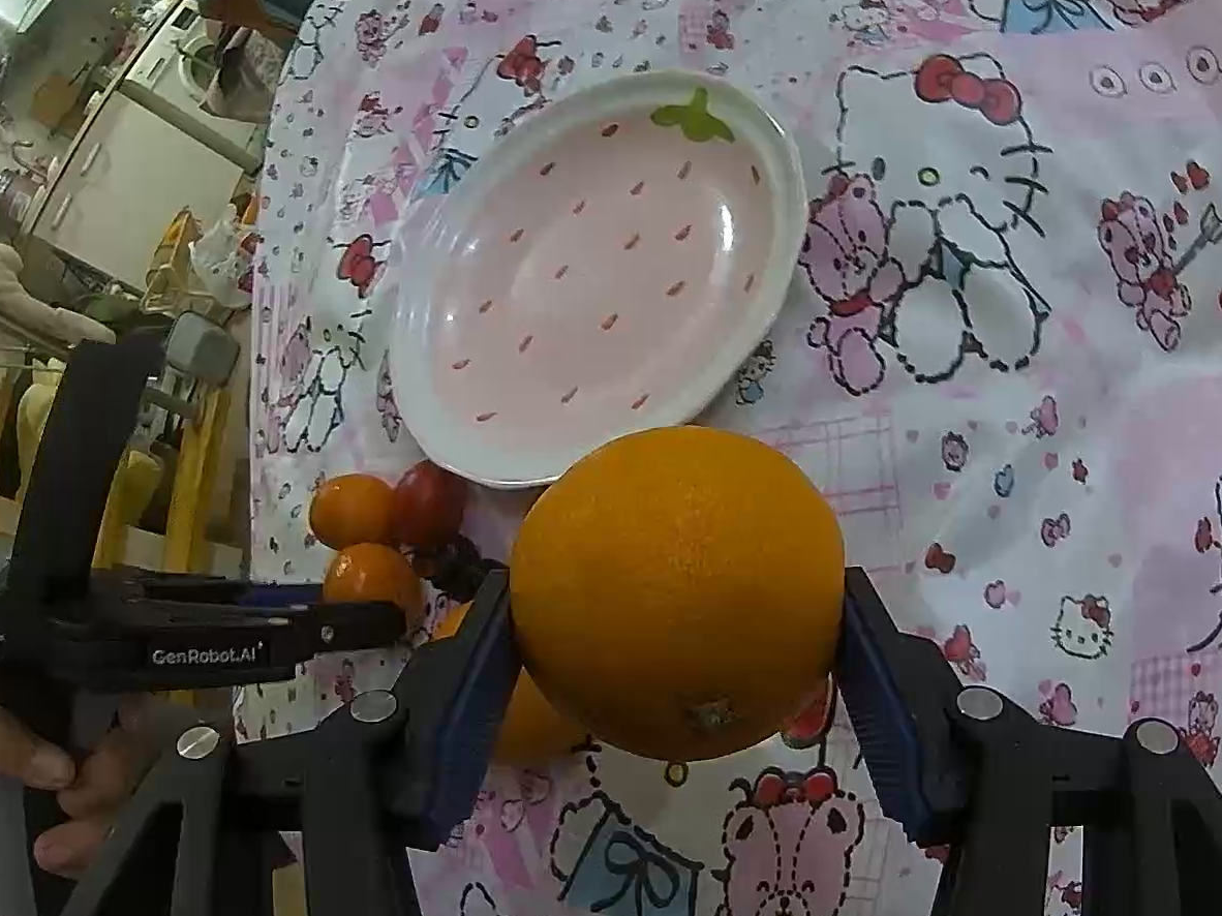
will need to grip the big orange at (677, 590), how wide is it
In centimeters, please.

5.5 cm

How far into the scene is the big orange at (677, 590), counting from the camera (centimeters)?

9.2 cm

